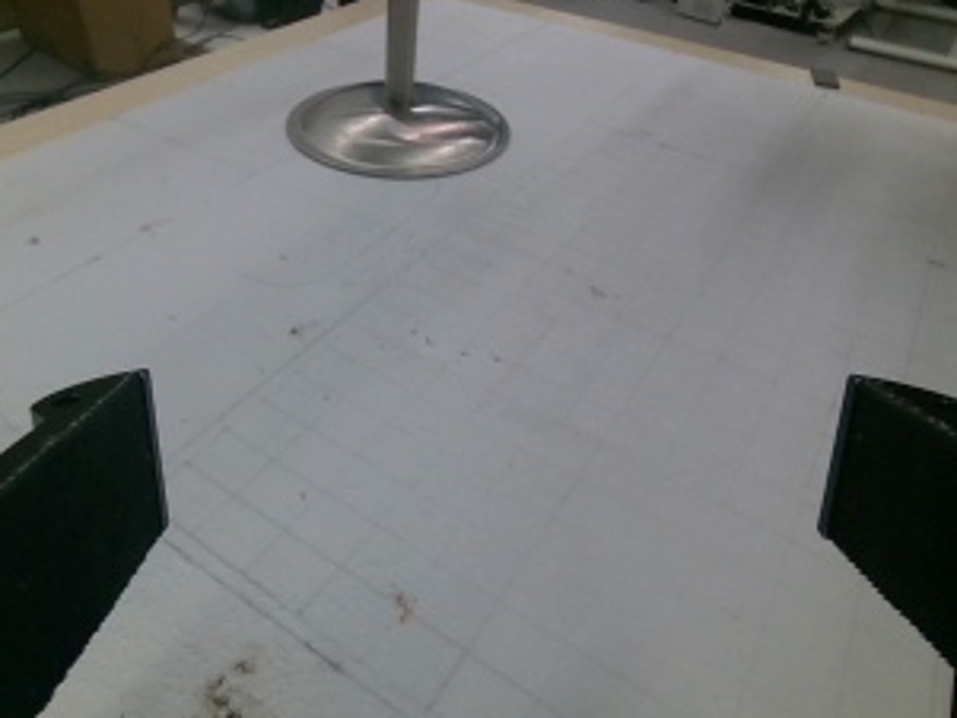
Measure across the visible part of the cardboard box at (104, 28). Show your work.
True span ≈ 47.9 cm
Opposite edges: (20, 28), (170, 28)
Span in pixels = 170 − 20 = 150 px
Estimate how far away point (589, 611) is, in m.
0.217
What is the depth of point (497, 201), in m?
0.402
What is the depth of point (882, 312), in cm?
34.2
